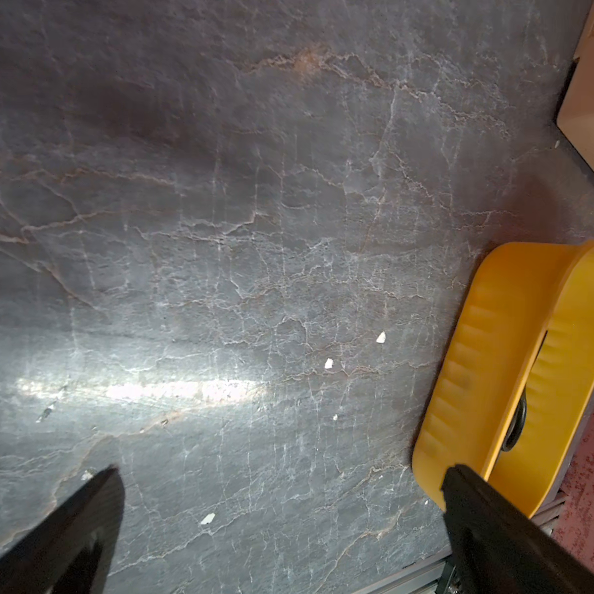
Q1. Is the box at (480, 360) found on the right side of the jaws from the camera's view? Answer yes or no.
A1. yes

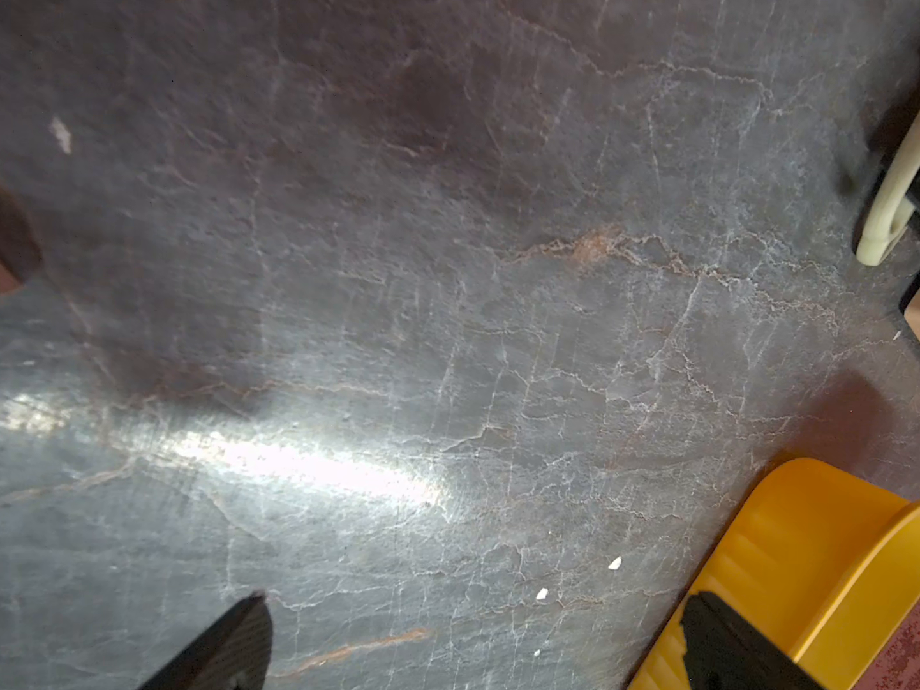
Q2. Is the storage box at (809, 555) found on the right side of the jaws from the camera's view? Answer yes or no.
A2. yes

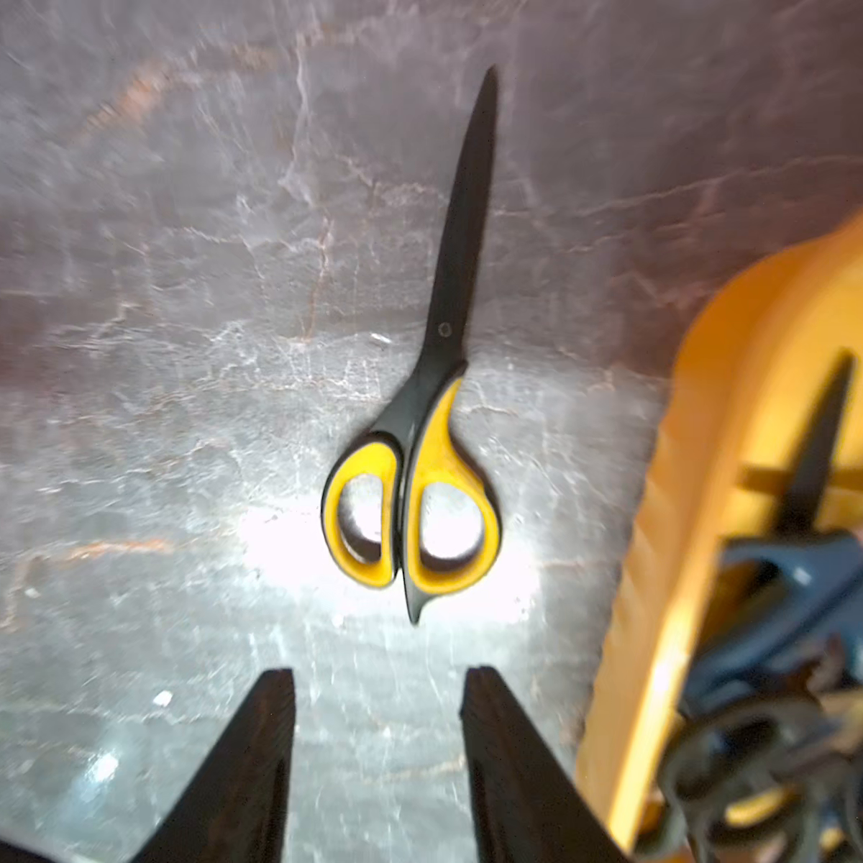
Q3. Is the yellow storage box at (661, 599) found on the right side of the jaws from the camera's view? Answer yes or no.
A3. yes

